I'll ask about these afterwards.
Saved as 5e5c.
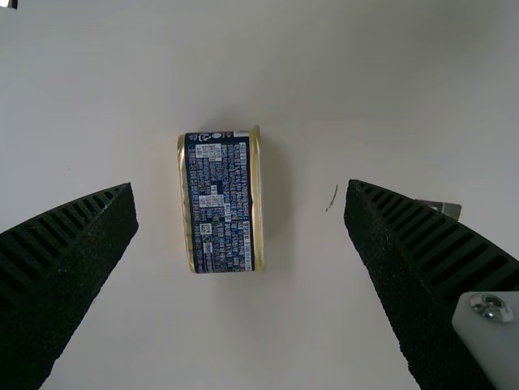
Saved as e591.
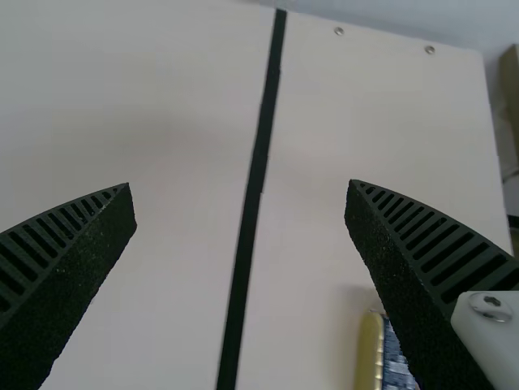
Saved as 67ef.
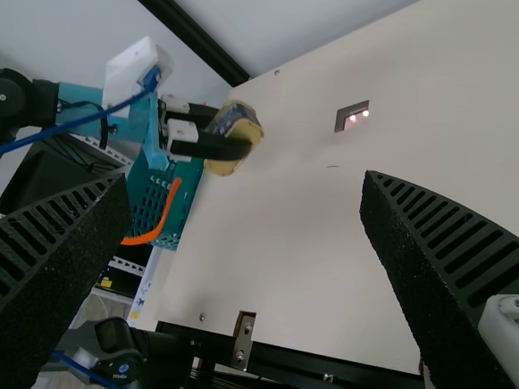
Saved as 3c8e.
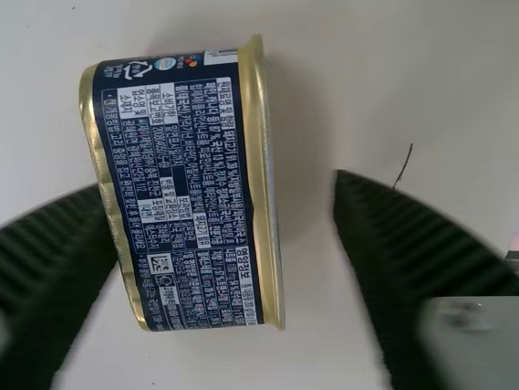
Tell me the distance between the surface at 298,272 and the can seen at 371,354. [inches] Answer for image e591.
roughly 4 inches
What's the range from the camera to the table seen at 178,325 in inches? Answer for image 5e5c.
roughly 10 inches
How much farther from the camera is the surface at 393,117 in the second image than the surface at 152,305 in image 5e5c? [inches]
6 inches
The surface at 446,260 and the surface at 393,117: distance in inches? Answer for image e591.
roughly 15 inches
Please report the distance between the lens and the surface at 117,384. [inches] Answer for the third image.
roughly 19 inches
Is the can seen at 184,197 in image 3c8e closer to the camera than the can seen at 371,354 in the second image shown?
yes
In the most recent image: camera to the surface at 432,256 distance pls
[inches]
roughly 3 inches
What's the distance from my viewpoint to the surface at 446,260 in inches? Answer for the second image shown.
roughly 3 inches
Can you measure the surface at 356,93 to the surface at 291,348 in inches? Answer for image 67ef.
roughly 17 inches
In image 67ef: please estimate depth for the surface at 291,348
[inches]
roughly 19 inches
